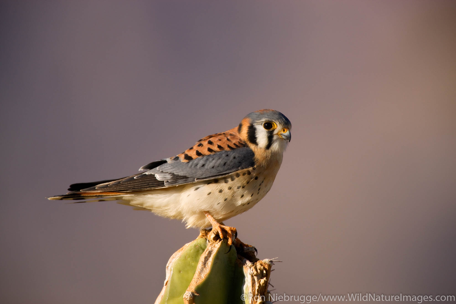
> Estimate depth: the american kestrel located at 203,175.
0.446 meters.
